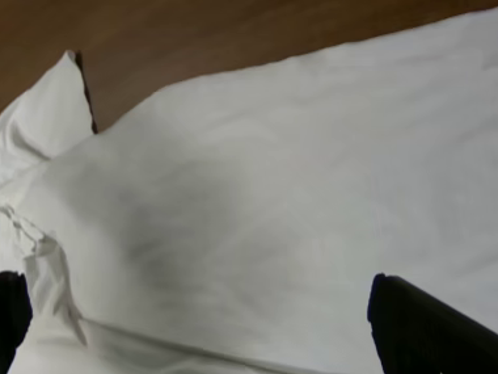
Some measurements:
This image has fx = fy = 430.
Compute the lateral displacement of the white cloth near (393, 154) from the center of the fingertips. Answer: 13.1 centimetres to the right, more or less.
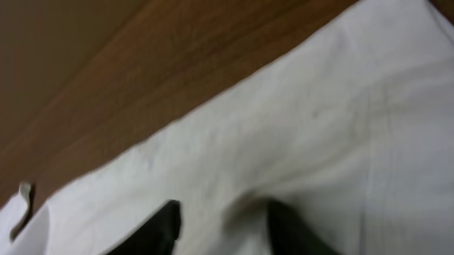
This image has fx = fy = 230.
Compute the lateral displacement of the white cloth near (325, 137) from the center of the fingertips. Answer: 4.3 centimetres to the right, more or less.
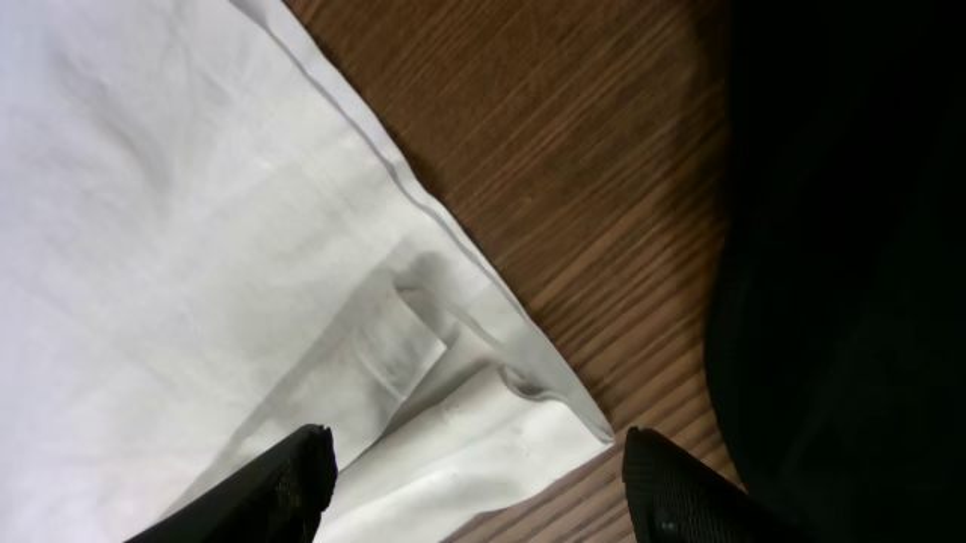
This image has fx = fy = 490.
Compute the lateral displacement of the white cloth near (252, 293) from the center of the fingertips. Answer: 8.9 centimetres to the left, more or less.
